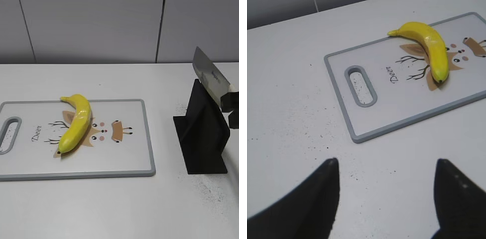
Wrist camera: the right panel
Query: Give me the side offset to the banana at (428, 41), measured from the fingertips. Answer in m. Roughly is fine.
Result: 0.08 m to the right
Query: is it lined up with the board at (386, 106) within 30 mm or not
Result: No
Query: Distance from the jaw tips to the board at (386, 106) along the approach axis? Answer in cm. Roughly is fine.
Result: 29 cm
